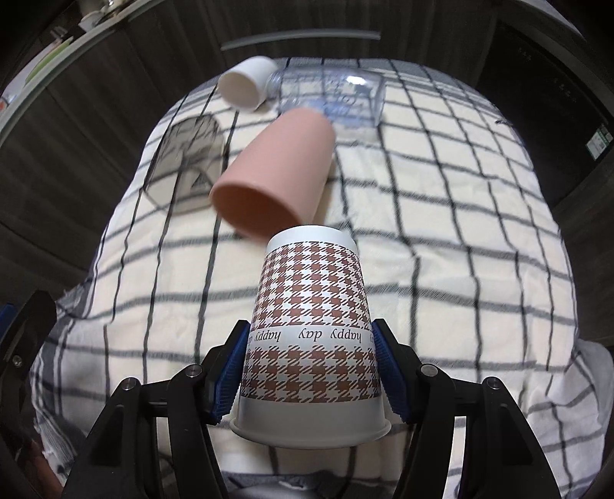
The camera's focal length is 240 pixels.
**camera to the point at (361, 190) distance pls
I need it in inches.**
Its depth is about 7.9 in.

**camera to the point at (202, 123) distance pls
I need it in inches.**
Its depth is about 8.0 in.

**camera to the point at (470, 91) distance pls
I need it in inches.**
Its depth is about 10.3 in.

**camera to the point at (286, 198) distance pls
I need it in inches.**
Its depth is about 5.1 in.

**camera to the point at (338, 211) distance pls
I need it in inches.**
Its depth is about 7.6 in.

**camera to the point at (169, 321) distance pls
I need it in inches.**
Its depth is about 6.8 in.

